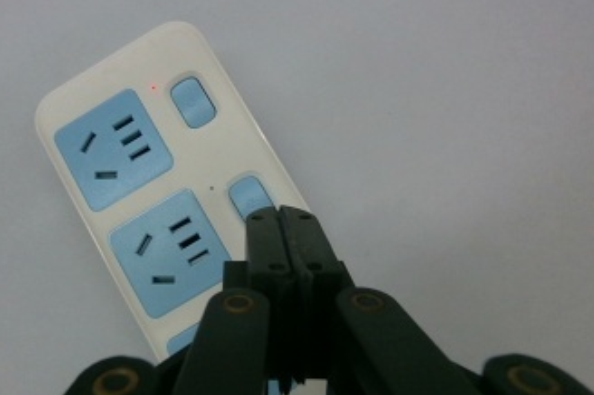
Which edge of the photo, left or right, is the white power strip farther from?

Right

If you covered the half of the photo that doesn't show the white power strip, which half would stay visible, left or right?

Left

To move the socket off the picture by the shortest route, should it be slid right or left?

Left

